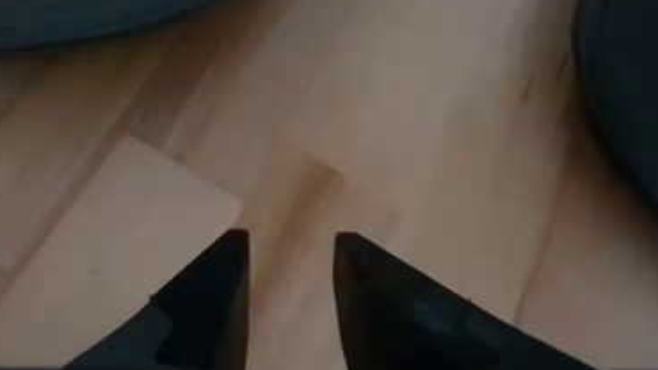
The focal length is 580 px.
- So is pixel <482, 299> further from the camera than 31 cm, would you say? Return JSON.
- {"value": false}
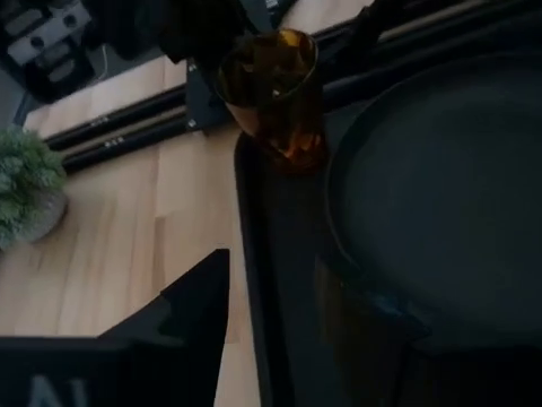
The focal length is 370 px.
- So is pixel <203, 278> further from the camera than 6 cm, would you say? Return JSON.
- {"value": true}
